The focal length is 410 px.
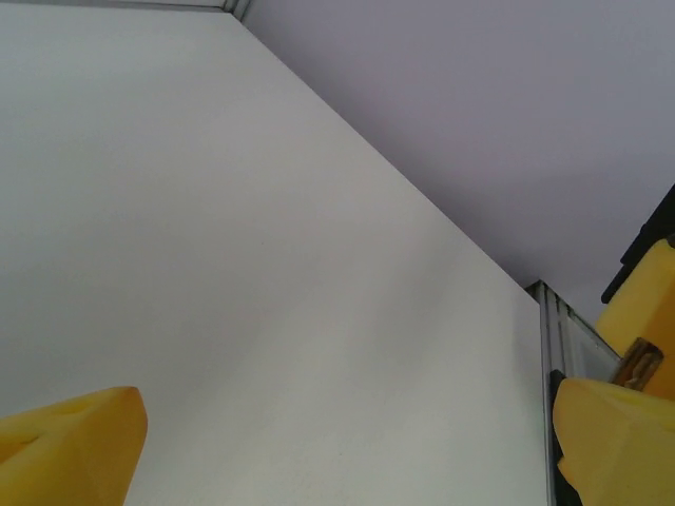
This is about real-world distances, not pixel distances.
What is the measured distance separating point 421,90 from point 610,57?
254 millimetres

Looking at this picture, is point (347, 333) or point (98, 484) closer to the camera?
point (98, 484)

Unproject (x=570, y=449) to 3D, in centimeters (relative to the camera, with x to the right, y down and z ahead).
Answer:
(5.0, 4.2, 8.7)

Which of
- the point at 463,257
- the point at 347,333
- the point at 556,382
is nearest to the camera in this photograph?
the point at 347,333

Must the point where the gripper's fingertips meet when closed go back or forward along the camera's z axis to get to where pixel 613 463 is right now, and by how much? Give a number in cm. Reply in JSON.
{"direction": "back", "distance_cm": 2.0}

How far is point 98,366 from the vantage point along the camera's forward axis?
245mm

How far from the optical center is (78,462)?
7.2 cm

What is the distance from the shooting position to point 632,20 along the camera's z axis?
52.6 centimetres

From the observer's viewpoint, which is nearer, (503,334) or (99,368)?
(99,368)

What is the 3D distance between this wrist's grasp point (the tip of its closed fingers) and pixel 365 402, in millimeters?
275

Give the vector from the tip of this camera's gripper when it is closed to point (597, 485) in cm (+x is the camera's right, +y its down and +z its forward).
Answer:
(4.8, 1.0, -1.5)

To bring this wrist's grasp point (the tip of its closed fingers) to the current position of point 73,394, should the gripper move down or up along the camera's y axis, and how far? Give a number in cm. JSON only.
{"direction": "down", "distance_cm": 4.5}

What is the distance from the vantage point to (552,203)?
654 mm

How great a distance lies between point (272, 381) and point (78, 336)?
0.436 ft

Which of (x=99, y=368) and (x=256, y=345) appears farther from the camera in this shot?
(x=256, y=345)

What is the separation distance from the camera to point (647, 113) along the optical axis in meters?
0.56

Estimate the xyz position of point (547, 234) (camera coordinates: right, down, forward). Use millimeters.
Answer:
(353, -31, 678)

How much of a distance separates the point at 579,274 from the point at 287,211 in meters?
0.52

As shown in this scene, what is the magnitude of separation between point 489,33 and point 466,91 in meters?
0.08

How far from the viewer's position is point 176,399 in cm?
26.1

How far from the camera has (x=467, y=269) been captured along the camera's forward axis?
0.63 metres

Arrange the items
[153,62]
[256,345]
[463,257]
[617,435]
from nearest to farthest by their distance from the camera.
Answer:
[617,435], [256,345], [153,62], [463,257]

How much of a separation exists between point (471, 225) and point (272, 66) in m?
0.43

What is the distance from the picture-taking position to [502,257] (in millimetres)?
728

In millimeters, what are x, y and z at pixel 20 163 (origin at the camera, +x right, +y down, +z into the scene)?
(-226, -64, 295)

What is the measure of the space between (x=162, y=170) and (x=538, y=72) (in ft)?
1.72

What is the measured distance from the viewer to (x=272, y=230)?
0.42 meters
